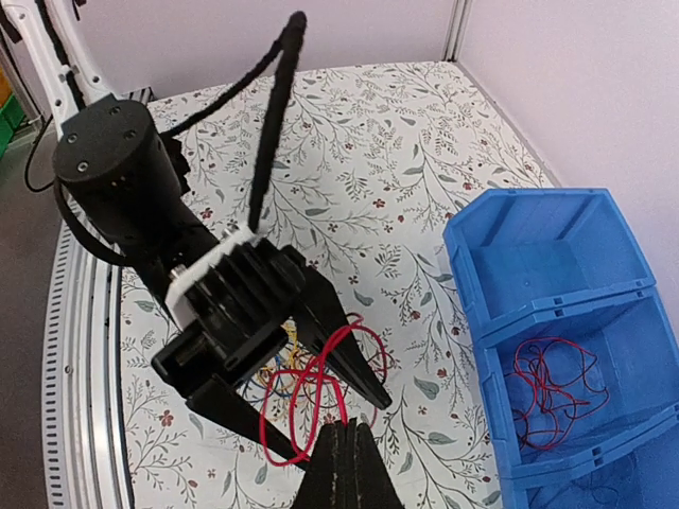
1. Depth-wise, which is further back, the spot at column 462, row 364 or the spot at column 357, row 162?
the spot at column 357, row 162
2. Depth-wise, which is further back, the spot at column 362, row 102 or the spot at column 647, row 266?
the spot at column 362, row 102
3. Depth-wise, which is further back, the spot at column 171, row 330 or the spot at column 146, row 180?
the spot at column 171, row 330
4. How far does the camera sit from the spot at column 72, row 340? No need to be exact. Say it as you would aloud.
thirty-eight centimetres
